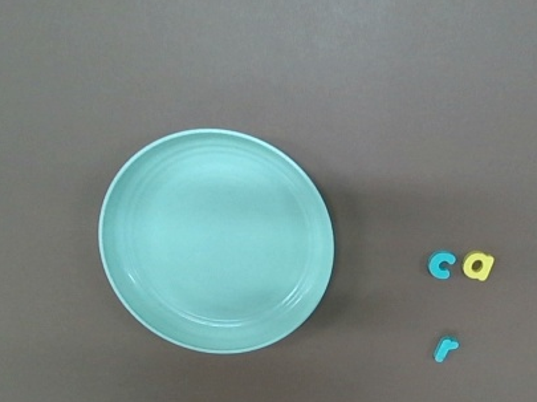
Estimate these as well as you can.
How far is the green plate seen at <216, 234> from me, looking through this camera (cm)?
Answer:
45.1 cm
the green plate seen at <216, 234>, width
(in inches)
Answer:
7.7 in
